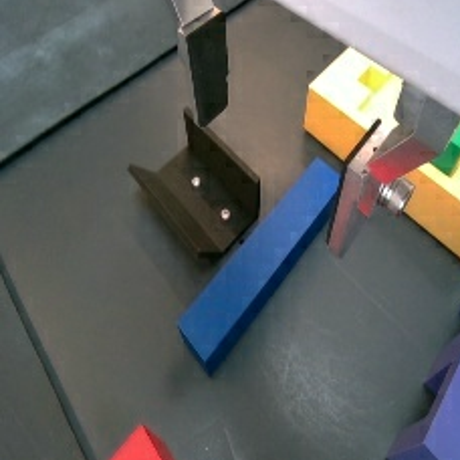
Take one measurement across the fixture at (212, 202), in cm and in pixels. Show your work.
Physical span ≈ 11.9 cm
Edge pixels: (170, 160), (243, 233)
Span in the image = √((243 - 170)² + (233 - 160)²) = 103 px
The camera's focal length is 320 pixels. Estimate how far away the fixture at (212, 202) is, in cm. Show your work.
Distance from the camera = focal length · physical span / span in the image = 320 · 11.9 / 103 = 37.0 cm
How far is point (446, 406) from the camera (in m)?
0.209
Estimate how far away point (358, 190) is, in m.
0.107
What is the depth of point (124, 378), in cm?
28.2
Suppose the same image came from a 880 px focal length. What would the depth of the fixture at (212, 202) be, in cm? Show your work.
Distance from the camera = focal length · physical span / span in the image = 880 · 11.9 / 103 = 101.7 cm
